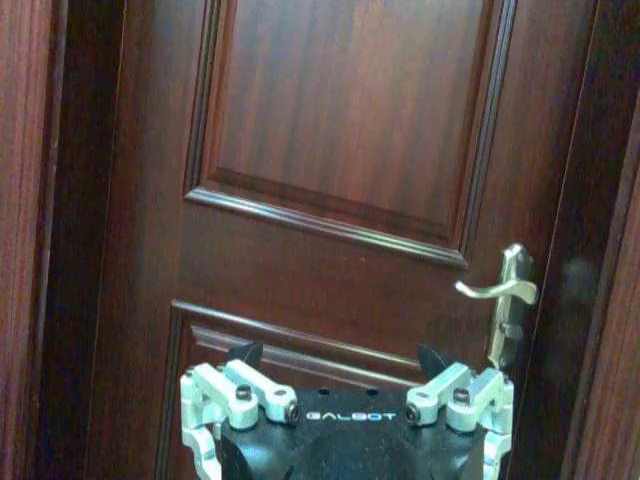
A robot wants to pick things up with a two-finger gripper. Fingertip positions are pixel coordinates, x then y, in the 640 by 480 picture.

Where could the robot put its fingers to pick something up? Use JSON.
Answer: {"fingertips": [[485, 302], [488, 271]]}

